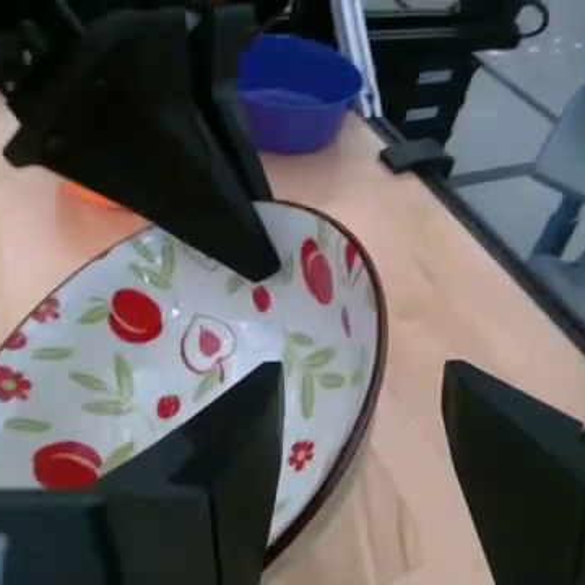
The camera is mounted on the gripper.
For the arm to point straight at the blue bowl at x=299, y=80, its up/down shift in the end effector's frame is 7.7 cm up.
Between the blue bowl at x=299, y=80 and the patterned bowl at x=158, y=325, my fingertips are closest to the patterned bowl.
